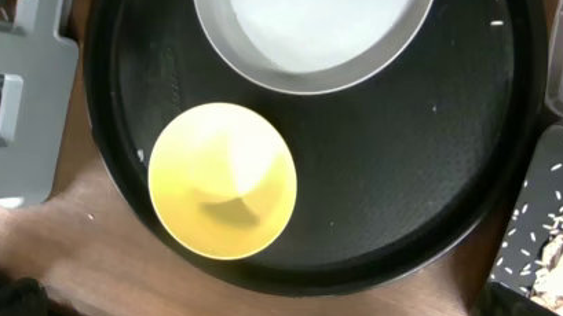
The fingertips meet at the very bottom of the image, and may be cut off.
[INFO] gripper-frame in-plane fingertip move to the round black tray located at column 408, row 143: right 11.6 cm and down 7.5 cm
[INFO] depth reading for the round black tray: 34.7 cm
